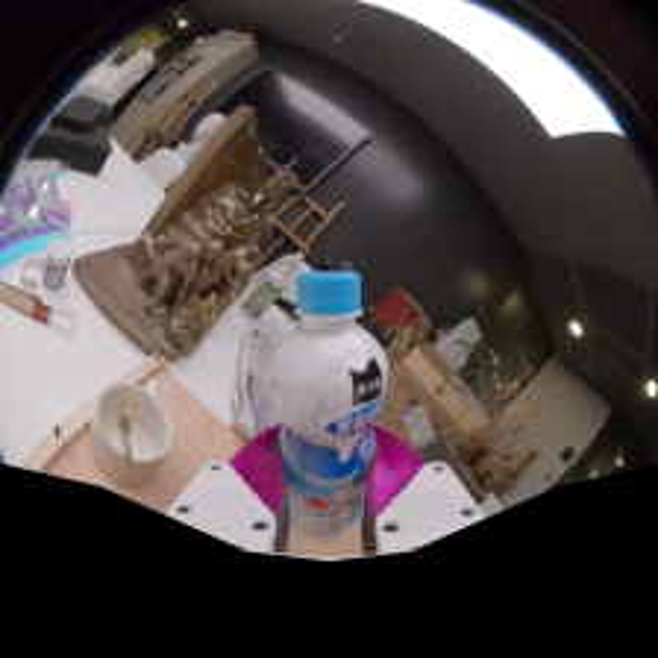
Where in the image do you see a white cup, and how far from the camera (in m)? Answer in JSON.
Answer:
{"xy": [133, 421], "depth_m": 0.221}

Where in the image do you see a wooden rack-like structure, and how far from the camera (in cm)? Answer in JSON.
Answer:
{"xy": [301, 221], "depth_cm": 219.8}

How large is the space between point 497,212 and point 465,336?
147.7 centimetres

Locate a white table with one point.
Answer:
(66, 348)

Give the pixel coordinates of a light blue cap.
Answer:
(330, 292)

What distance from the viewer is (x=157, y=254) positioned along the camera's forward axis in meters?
0.377

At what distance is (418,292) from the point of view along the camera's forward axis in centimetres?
241.9

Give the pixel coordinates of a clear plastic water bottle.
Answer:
(315, 398)

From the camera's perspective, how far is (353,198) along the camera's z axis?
214.5cm

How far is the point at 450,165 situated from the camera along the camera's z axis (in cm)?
202.6

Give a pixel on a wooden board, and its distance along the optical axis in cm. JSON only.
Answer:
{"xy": [183, 436], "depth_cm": 28.1}

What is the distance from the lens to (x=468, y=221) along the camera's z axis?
220.5 centimetres

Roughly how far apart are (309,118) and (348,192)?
2.890 feet

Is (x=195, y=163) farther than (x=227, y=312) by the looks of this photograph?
No

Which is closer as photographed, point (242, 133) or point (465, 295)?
point (242, 133)

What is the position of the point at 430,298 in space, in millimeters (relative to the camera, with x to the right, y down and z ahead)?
(1002, -296, 2438)

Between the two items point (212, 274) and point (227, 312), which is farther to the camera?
point (227, 312)

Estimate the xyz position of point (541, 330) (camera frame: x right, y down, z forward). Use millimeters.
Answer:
(3187, 43, 2862)

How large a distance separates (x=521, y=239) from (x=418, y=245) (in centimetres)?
133.6

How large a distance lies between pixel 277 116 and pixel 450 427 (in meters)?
2.759

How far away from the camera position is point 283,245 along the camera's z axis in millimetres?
2272

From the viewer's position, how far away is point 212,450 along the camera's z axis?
302 millimetres

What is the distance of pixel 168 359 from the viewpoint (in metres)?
0.352
